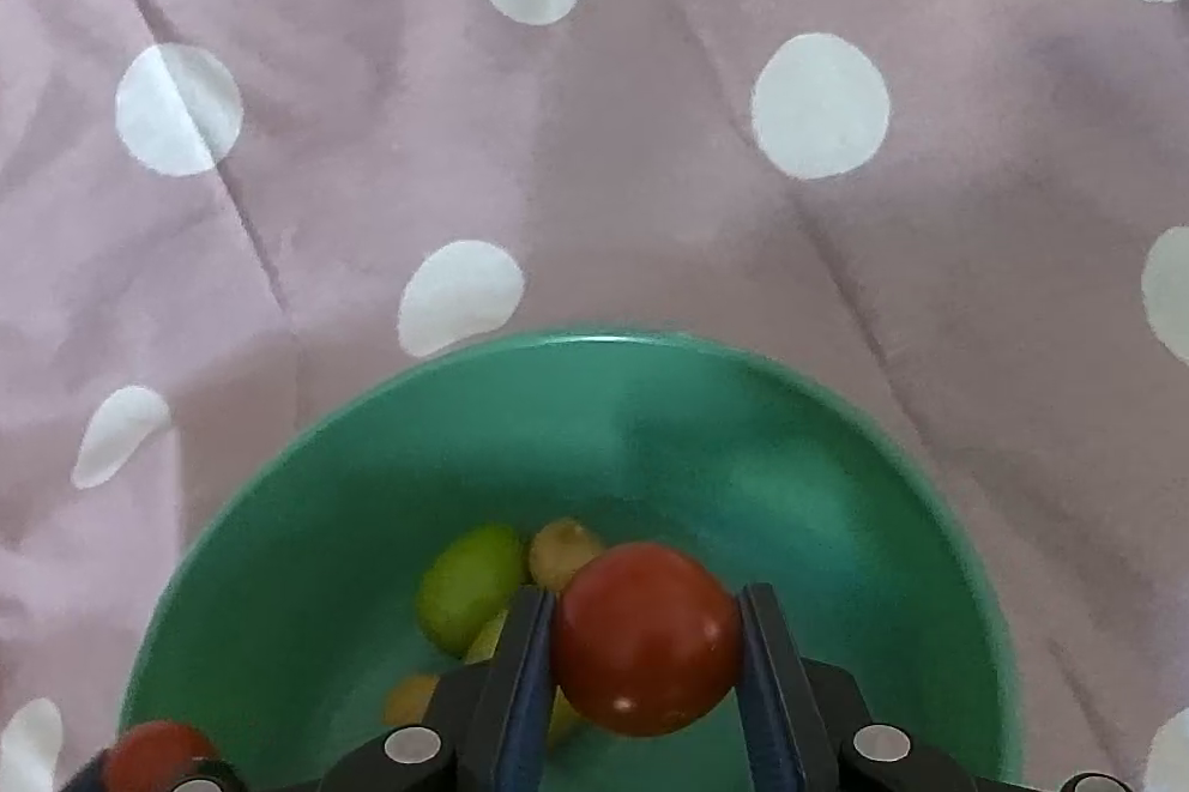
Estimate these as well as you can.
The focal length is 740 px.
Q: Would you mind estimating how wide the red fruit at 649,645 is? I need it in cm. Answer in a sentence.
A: The span of the red fruit at 649,645 from edge to edge is 2.9 centimeters.
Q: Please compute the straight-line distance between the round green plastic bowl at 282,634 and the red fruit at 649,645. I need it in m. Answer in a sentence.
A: Going straight from the round green plastic bowl at 282,634 to the red fruit at 649,645 covers 0.146 meters.
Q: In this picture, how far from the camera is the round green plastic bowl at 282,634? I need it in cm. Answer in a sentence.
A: The distance from the camera to the round green plastic bowl at 282,634 is 19.3 centimeters.
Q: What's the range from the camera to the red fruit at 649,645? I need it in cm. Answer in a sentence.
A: Looking through the camera, the red fruit at 649,645 is about 10.1 centimeters away.
